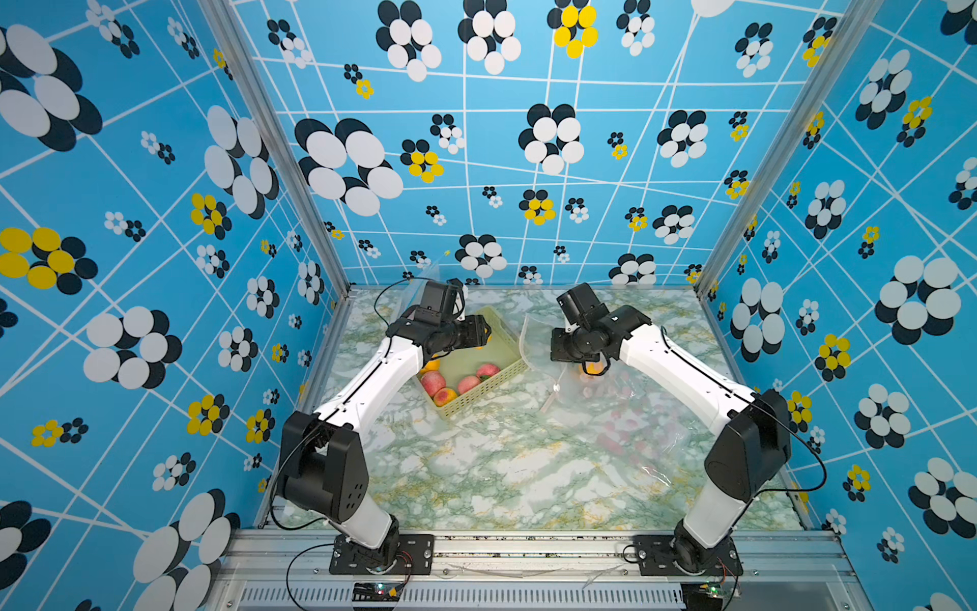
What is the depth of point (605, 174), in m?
0.973
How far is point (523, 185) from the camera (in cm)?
100.7
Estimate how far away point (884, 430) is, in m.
0.678
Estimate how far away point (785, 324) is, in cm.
91.6
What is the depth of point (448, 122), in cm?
87.9
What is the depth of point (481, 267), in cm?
121.3
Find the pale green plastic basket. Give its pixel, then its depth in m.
(501, 348), 1.090 m
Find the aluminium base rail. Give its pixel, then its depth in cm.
(286, 571), 68.0 cm
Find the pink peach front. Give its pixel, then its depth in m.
(469, 382), 0.937 m
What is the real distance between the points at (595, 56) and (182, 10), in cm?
75.6
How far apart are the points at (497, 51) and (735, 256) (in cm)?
85.3
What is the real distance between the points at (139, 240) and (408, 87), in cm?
57.8
